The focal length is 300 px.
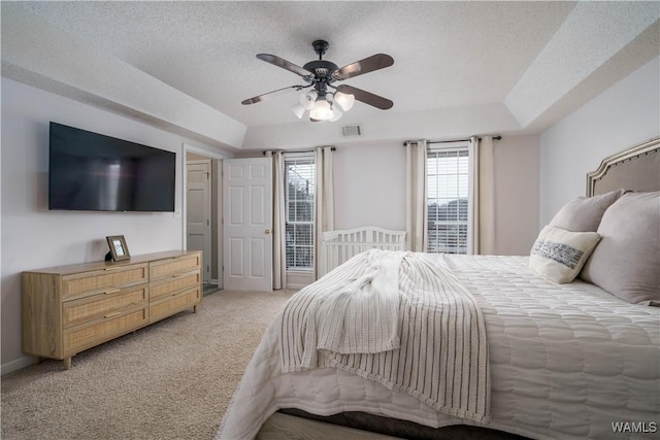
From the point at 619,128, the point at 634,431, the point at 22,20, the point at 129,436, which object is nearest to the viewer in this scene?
the point at 634,431

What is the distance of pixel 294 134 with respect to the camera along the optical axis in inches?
175

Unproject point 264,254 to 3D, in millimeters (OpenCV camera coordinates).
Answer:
(-1033, 537, 4684)

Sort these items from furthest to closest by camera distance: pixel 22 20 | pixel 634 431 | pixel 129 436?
pixel 22 20 → pixel 129 436 → pixel 634 431

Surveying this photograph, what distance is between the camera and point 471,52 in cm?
246

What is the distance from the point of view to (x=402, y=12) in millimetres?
1988

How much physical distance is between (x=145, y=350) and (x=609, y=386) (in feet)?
10.0

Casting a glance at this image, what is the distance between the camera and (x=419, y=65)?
2.69m

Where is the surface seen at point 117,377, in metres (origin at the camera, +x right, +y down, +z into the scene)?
(-1.55, 1.15, 2.16)

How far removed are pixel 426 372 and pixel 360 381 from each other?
0.26m

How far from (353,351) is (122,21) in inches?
103

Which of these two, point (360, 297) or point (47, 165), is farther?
point (47, 165)

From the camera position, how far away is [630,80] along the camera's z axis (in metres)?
2.21

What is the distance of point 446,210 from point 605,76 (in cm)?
231

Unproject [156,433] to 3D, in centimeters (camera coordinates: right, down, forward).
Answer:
(-94, 116, 161)

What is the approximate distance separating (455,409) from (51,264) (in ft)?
10.6

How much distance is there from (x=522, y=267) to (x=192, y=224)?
16.7ft

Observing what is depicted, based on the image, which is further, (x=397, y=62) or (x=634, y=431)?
(x=397, y=62)

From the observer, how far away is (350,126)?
411cm

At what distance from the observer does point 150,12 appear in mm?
1987

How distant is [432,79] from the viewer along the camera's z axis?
2.98 m

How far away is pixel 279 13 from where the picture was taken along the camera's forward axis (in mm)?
2000

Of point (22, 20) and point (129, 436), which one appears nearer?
point (129, 436)
